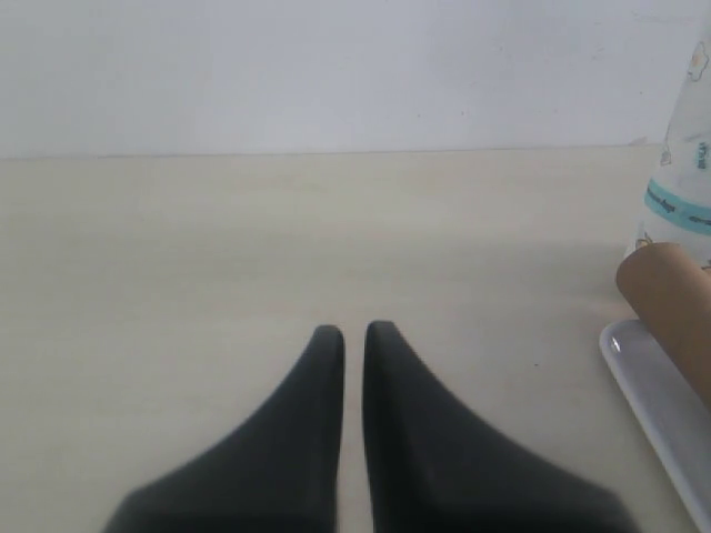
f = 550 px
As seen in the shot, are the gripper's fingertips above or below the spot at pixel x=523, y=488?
Above.

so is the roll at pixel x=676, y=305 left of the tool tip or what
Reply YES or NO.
NO.

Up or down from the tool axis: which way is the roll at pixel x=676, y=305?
down

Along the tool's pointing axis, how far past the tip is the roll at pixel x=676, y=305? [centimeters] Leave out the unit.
19.6

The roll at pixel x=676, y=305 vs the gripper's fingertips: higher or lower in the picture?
Higher.

